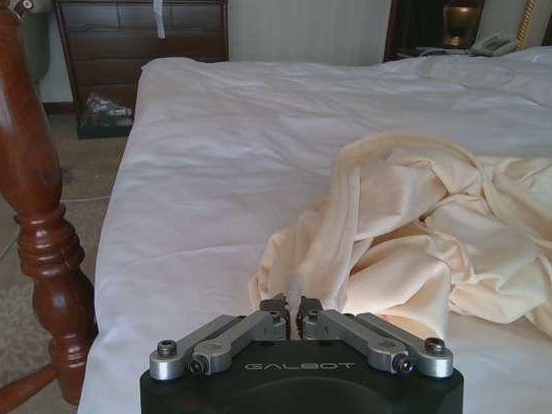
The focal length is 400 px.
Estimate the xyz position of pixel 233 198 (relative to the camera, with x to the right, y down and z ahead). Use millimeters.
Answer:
(-55, -10, 512)

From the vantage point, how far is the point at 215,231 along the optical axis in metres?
0.438

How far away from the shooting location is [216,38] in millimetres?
2993

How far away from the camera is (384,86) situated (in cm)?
132.7

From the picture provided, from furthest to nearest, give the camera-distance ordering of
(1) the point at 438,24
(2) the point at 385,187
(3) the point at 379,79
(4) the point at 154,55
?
(1) the point at 438,24
(4) the point at 154,55
(3) the point at 379,79
(2) the point at 385,187

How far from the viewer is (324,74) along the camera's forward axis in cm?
155.2

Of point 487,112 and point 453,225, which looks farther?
point 487,112

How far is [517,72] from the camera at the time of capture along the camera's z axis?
127.6cm

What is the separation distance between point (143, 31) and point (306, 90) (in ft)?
6.967

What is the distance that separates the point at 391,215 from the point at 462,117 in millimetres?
736

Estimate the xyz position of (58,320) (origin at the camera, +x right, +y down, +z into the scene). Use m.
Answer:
(-0.393, 0.206, 0.705)

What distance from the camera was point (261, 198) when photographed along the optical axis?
51.6 centimetres

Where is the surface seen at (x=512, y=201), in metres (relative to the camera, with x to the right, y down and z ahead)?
(0.227, -0.005, 0.387)

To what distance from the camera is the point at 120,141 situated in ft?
8.899

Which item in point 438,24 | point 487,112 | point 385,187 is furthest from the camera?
point 438,24

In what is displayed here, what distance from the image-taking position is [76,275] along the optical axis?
704 millimetres

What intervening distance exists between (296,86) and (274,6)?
8.623 feet

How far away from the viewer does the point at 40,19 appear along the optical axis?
8.697ft

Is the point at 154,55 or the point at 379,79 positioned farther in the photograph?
the point at 154,55

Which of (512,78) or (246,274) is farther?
(512,78)

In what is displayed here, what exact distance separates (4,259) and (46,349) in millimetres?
565

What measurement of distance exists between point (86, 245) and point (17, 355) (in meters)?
0.561

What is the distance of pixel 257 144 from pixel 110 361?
497 mm
